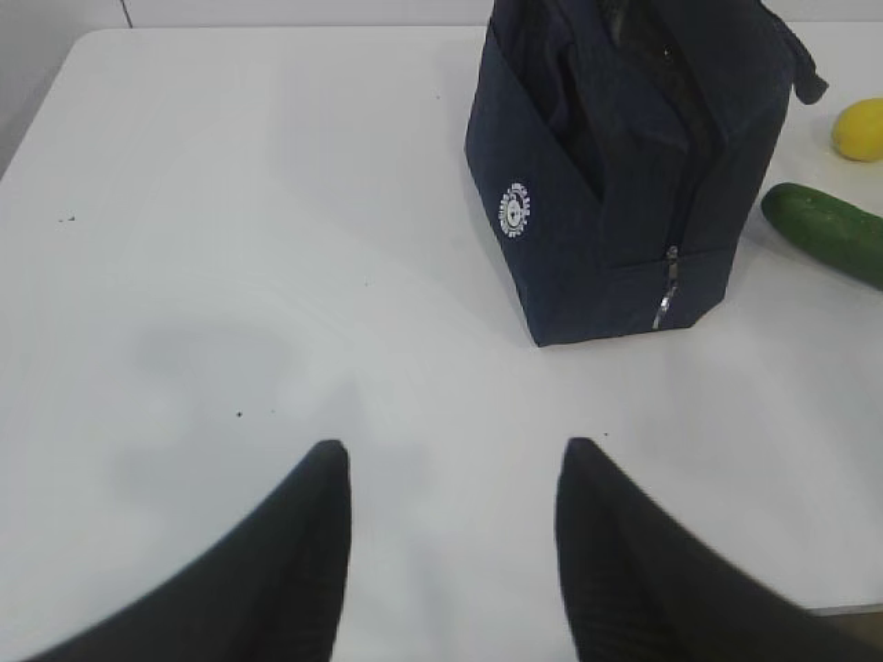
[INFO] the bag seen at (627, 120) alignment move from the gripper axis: right: 0.081 meters; up: 0.041 meters
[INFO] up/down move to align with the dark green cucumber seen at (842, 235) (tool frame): down: 0.039 meters
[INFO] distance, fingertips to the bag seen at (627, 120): 0.239 meters
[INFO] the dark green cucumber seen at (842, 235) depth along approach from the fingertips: 0.319 meters
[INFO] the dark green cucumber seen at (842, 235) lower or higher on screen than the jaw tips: higher
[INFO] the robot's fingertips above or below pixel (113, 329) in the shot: below
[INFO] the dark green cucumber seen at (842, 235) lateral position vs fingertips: right: 0.248 meters
